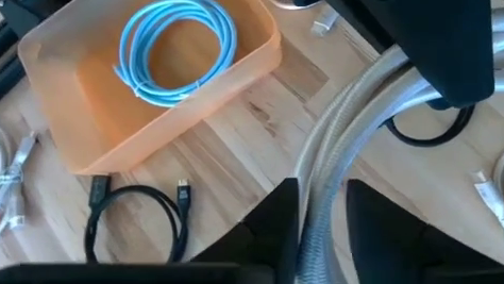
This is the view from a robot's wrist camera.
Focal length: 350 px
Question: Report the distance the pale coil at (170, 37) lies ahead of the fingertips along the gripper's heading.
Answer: 13.7 inches.

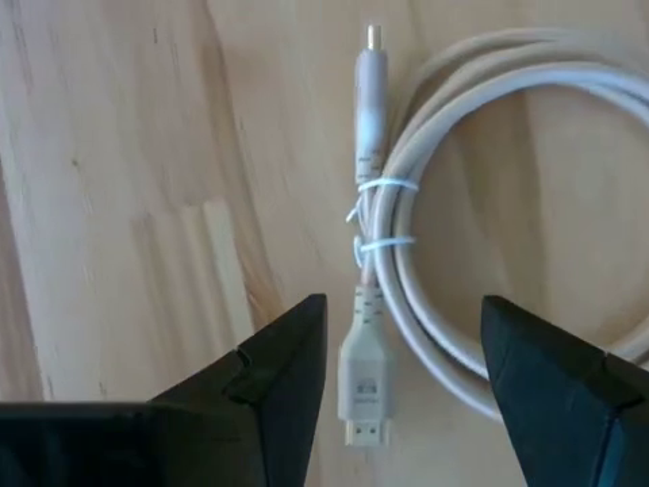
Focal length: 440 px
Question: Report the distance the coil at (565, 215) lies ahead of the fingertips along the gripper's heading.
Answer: 2.8 inches.

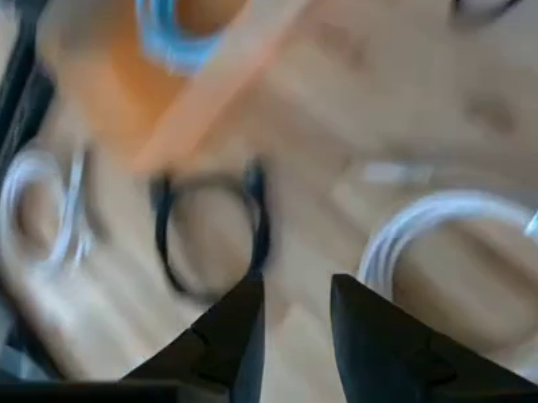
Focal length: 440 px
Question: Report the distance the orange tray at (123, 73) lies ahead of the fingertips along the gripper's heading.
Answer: 14.9 inches.

